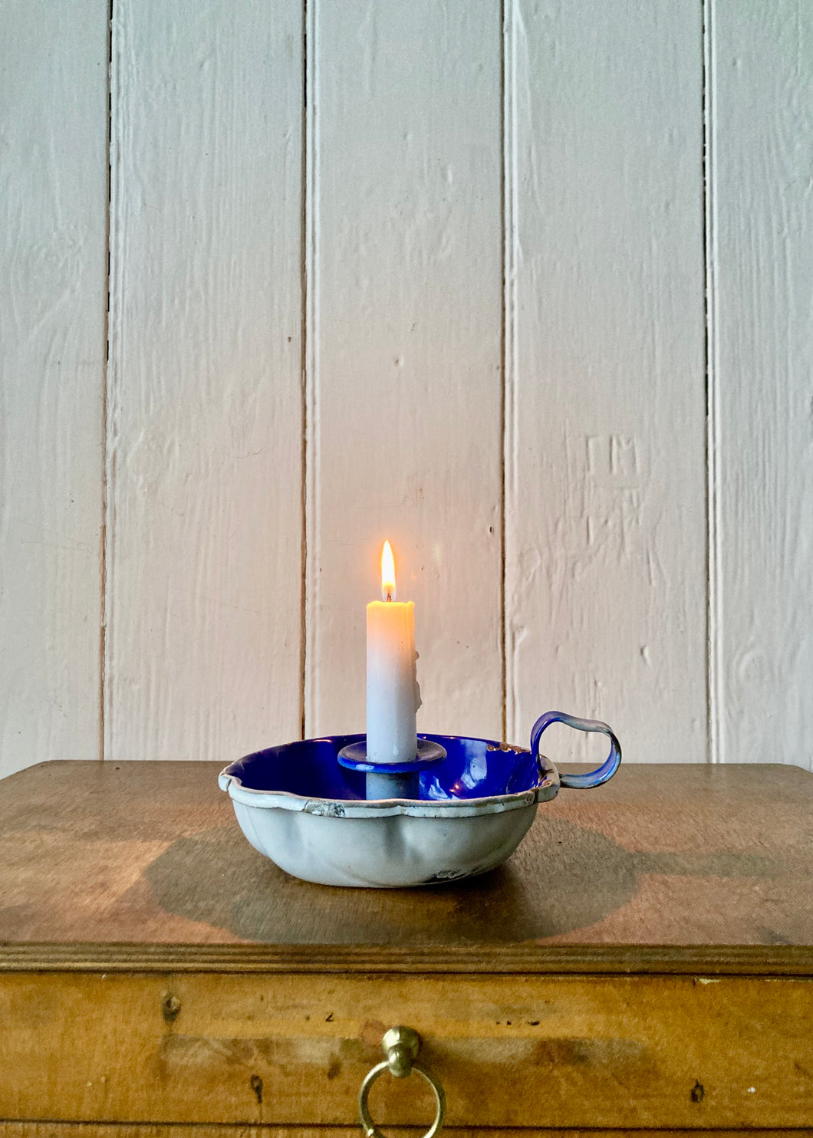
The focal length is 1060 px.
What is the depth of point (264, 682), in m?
0.752
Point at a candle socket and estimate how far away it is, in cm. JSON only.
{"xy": [392, 771], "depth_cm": 48.2}
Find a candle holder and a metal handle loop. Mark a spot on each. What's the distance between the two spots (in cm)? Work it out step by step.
Candle holder: at (393, 820), depth ~ 42.9 cm
Metal handle loop: at (578, 726), depth ~ 50.4 cm
Difference in the image plane ~ 9.2 cm
Depth difference = 50.4 - 42.9 = 7.5 cm
Total distance = sqrt(difference in the image plane**2 + depth difference**2) = sqrt(9.2**2 + 7.5**2) = 11.9 cm
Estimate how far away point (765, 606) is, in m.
0.751
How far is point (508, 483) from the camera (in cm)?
75.4
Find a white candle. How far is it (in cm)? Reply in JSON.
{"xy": [390, 674], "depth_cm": 49.1}
